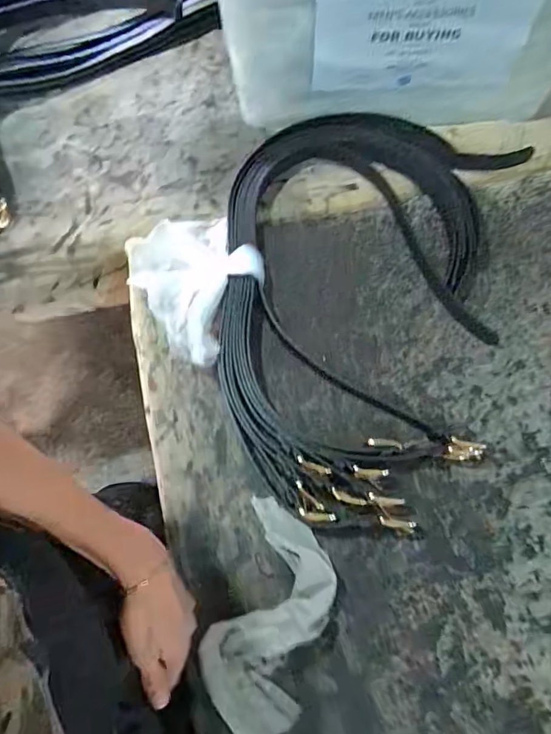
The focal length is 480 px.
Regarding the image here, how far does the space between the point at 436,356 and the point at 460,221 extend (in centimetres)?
23.9

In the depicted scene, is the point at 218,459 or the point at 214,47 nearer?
the point at 218,459

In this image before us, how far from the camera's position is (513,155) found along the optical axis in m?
0.77

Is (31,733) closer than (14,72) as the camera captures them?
Yes

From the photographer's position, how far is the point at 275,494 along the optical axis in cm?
55.3

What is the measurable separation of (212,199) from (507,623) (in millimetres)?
684

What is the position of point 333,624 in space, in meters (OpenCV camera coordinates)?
(0.062, 0.278, 0.513)

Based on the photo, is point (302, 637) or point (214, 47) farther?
point (214, 47)

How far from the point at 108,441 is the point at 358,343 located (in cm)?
103.4

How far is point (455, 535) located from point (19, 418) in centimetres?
139.1

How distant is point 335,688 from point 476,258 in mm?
584

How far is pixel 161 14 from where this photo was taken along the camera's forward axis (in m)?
0.91

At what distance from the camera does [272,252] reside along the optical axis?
2.267 ft

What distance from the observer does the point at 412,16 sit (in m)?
0.63

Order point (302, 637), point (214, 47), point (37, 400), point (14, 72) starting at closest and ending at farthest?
point (302, 637) → point (14, 72) → point (214, 47) → point (37, 400)

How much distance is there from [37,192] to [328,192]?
466 mm

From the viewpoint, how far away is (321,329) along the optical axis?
63.9 centimetres

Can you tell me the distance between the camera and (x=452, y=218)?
2.385ft

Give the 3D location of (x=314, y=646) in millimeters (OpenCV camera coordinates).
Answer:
(41, 297, 505)

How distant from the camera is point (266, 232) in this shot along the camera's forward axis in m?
0.72

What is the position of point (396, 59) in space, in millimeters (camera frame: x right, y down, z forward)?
(177, -450, 695)

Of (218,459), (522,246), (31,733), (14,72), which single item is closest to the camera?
(31,733)

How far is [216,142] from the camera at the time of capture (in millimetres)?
793
